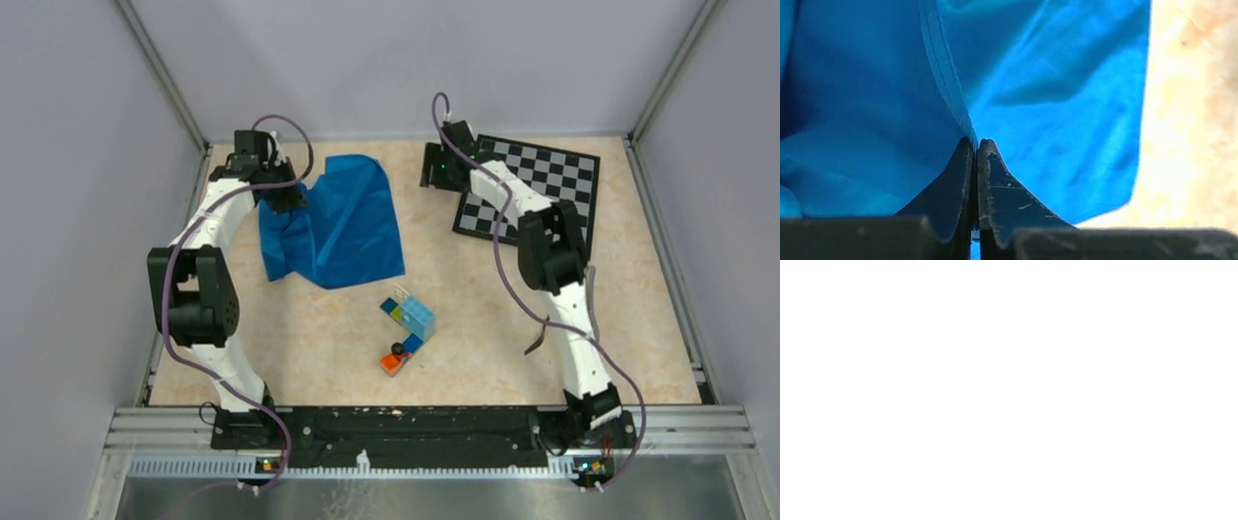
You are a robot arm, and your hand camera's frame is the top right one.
How far is the napkin located at (x=887, y=16) from where the picture was taken? Answer: About 21.6 centimetres.
How far is point (x=969, y=78) from where the picture was taken? Answer: About 25.7 centimetres.
How far is point (x=1124, y=58) from where the picture was taken? Answer: About 31.5 centimetres.
How far is point (x=896, y=55) from where the picture was taken? Answer: About 22.3 centimetres.
